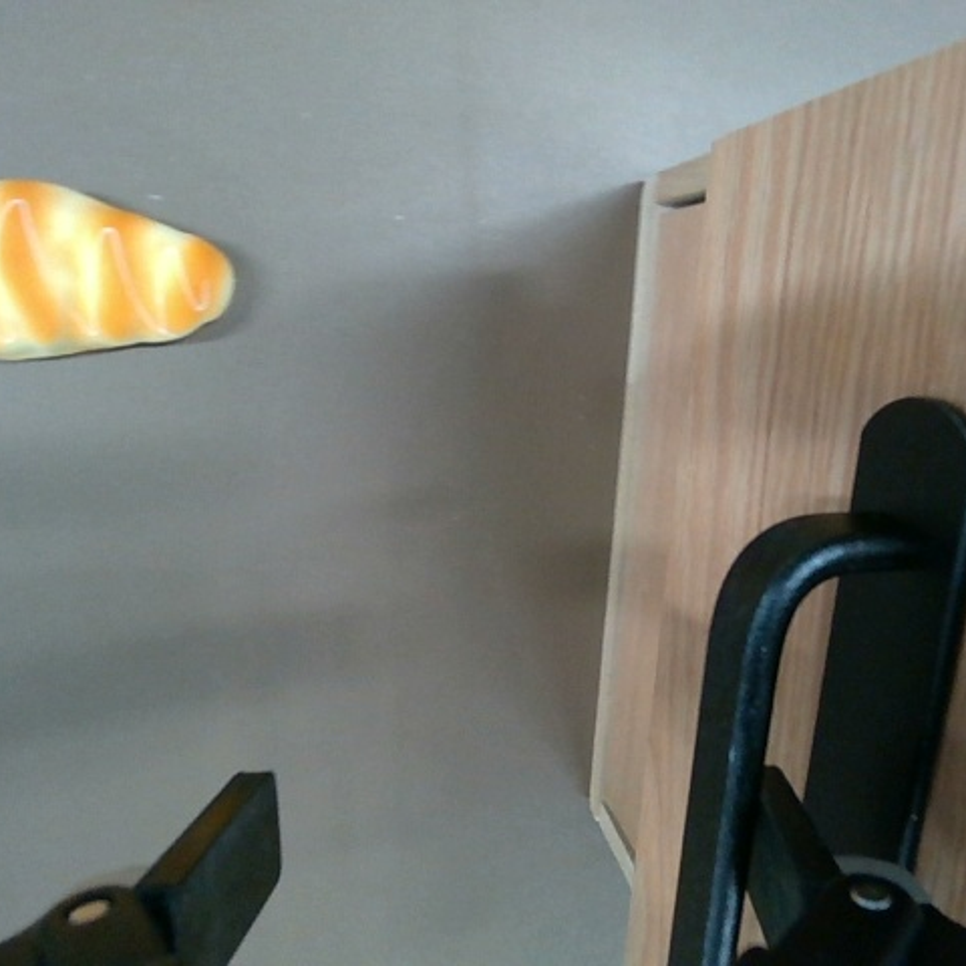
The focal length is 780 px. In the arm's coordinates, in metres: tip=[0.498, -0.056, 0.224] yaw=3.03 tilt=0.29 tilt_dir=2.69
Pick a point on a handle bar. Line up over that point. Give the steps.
Handle bar: at (745, 665)
Spot straight below the gripper: (402, 488)
Offset right in the picture ≈ 0.036 m
Offset up in the picture ≈ 0.031 m (as if seen from straight overhead; perspective puts the point's pixel below the landing spot)
Picture right, in the arm's axes = (cos(yaw), sin(yaw)) = (cos(3.03), sin(3.03)) = (-0.994, 0.111)
Picture up, in the arm's axes = (-sin(yaw), cos(yaw)) = (-0.111, -0.994)
Move = offset right × picture right + offset up × picture up = 0.036 × (-0.994, 0.111) + 0.031 × (-0.111, -0.994) = (-0.039, -0.027) m
Target = tip + move = (0.498, -0.056) + (-0.039, -0.027) = (0.459, -0.083) m
Distance to move = √((-0.039)² + (-0.027)²) = 0.047 m
Lined up already (within 0.02 m)? 0.047 ≥ 0.02, so no
